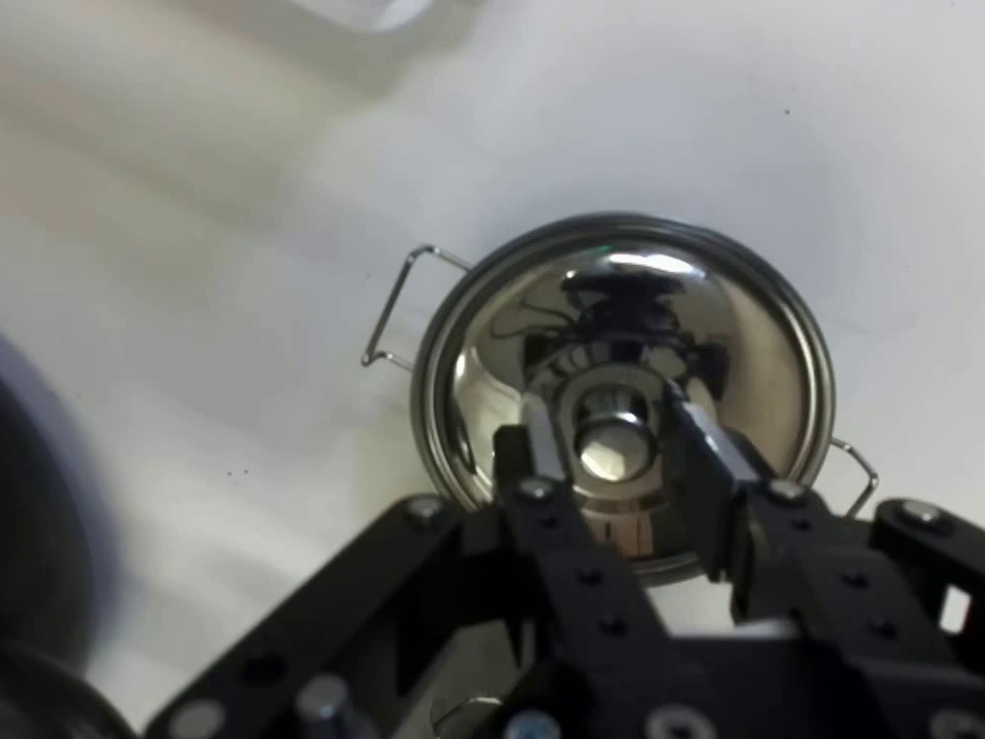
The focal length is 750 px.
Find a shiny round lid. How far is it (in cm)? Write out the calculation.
Location: (625, 301)
Edges: (439, 312), (822, 455)
Apparent span = sqrt((822 - 439)**2 + (455 - 312)**2) = 409 px
Actual span ~ 10.4 cm
Depth = focal length * actual span / apparent span = 750 * 10.4 / 409 = 19.1 cm
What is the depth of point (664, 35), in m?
0.18
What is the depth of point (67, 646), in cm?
26.9
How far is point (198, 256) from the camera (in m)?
0.22
